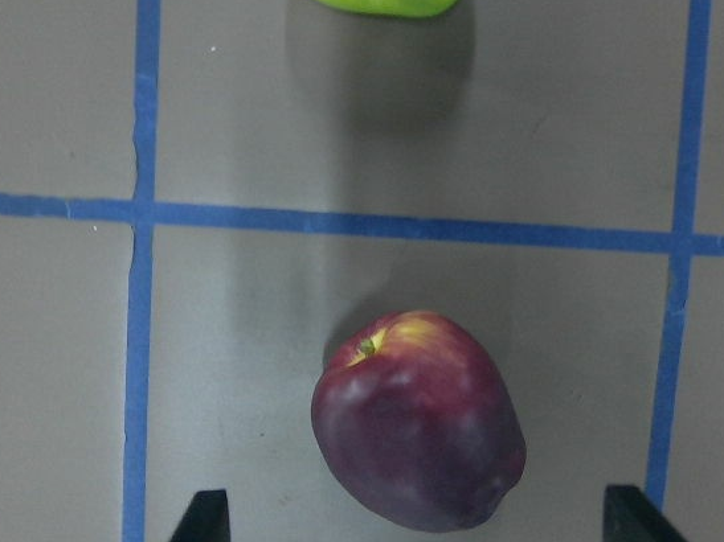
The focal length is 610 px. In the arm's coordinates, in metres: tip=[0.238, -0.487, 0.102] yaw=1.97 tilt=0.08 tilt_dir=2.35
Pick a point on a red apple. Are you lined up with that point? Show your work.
Red apple: pixel (416, 423)
Going straight down, the gripper lands at: (389, 429)
Offset right in the image ≈ 0.010 m
Offset up in the image ≈ 0.002 m
Image right, in the arm's axes = (cos(yaw), sin(yaw)) = (cos(1.97), sin(1.97)) = (-0.389, 0.921)
Image up, in the arm's axes = (-sin(yaw), cos(yaw)) = (-0.921, -0.389)
Move = offset right × image right + offset up × image up = 0.010 × (-0.389, 0.921) + 0.002 × (-0.921, -0.389) = (-0.006, 0.008) m
Target = tip + move = (0.238, -0.487) + (-0.006, 0.008) = (0.232, -0.479) m
Distance to move = √((-0.006)² + 0.008²) = 0.010 m
Lined up (within 0.02 m)? 0.010 < 0.02, so yes
